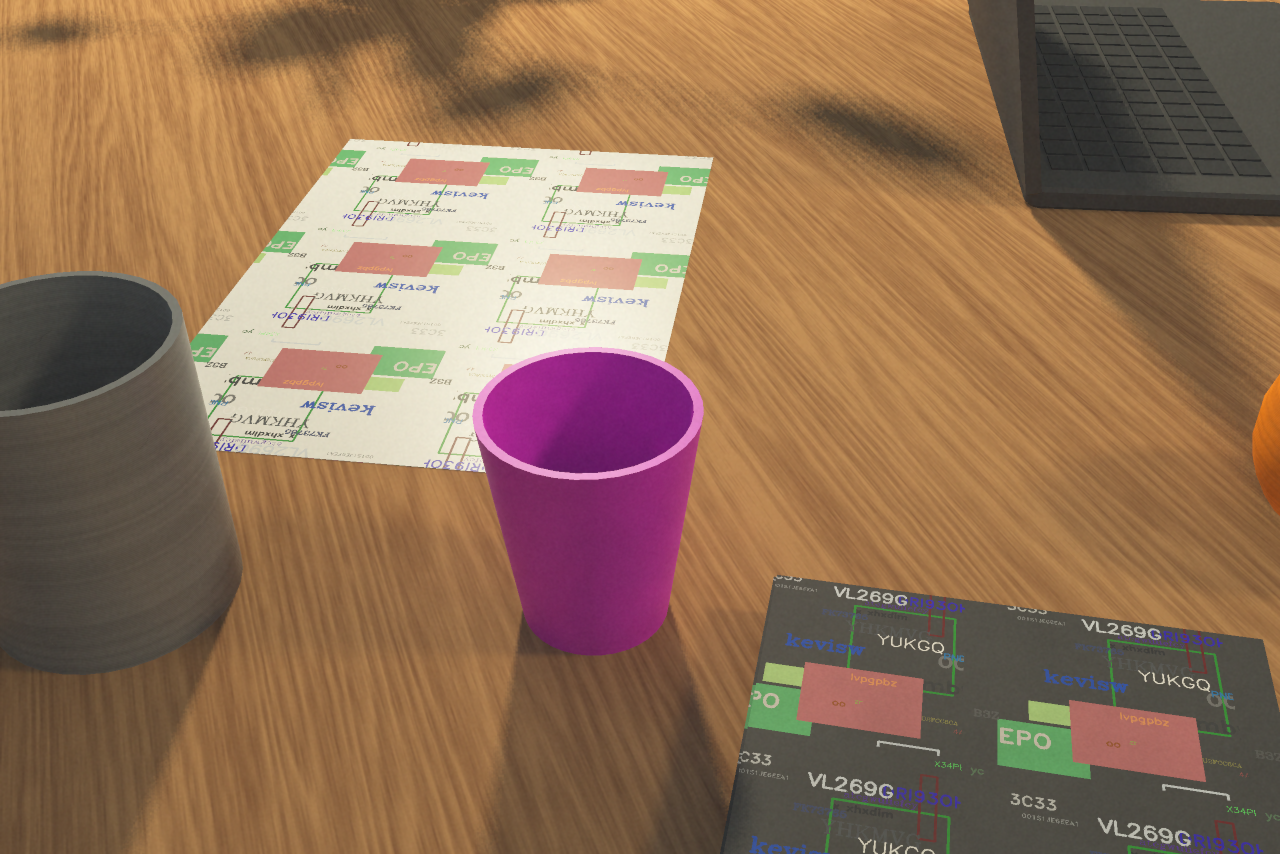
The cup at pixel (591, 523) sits 39.1 cm from the camera.
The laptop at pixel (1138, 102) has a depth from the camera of 77.1 cm.
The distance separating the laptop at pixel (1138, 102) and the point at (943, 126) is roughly 11.2 cm.
